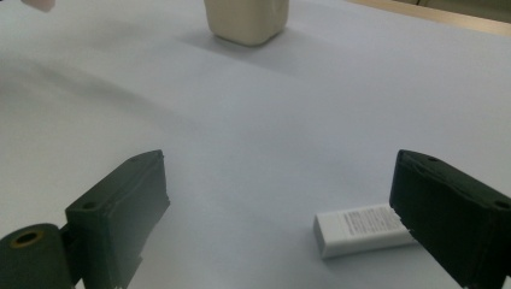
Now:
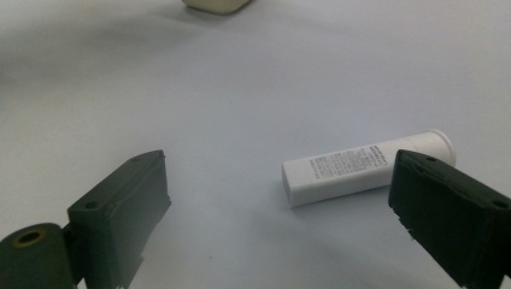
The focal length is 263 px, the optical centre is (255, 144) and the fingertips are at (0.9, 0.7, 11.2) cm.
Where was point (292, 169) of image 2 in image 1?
[326, 221]
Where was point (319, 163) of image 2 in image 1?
[353, 218]
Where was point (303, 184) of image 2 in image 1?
[337, 239]
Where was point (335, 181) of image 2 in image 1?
[369, 238]
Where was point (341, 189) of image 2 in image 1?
[374, 245]
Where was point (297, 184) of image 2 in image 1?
[331, 239]
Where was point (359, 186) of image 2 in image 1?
[392, 242]
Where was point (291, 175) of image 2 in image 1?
[325, 228]
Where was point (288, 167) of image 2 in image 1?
[322, 219]
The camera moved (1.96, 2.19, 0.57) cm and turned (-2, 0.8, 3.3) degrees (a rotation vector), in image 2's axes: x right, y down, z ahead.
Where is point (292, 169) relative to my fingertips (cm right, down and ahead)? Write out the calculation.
In image 1: (326, 221)
Lens distortion: small
Without the rotation = (326, 221) rotated by (2, -0.8, -3.3) degrees = (325, 207)
Disparity in y = 207 - 169 = 38 px
Pixels from centre = 207 - 144 = 63 px
Depth = (focal length * move down - pixels from centre * move ahead) / disparity = (263 * 2.19 - 63 * 0.57) / 38 = (575.97 - 35.91) / 38 = 540.06 / 38 = 14.2 cm
Right of the camera = (x - centre x) * depth / focal length = (292 - 255) * 14.2 / 263 = 2.0 cm
Down from the camera = (y - centre y) * depth / focal length = (169 - 144) * 14.2 / 263 = 1.3 cm
Offset = (right, down, depth) - fingertips = (2.0, 1.3, 14.2) - (0.9, 0.7, 11.2) = (1.1, 0.6, 3.0) cm
Would closing now pinch that exact spot? no
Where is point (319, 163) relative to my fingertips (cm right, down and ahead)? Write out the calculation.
In image 1: (353, 218)
Lens distortion: small
Without the rotation = (353, 218) rotated by (2, -0.8, -3.3) degrees = (352, 202)
Disparity in y = 202 - 163 = 39 px
Pixels from centre = 202 - 144 = 58 px
Depth = (focal length * move down - pixels from centre * move ahead) / disparity = (263 * 2.19 - 58 * 0.57) / 39 = (575.97 - 33.06) / 39 = 542.91 / 39 = 13.9 cm
Right of the camera = (x - centre x) * depth / focal length = (319 - 255) * 13.9 / 263 = 3.4 cm
Down from the camera = (y - centre y) * depth / focal length = (163 - 144) * 13.9 / 263 = 1.0 cm
Offset = (right, down, depth) - fingertips = (3.4, 1.0, 13.9) - (0.9, 0.7, 11.2) = (2.5, 0.3, 2.7) cm
Would closing now pinch that exact spot? no
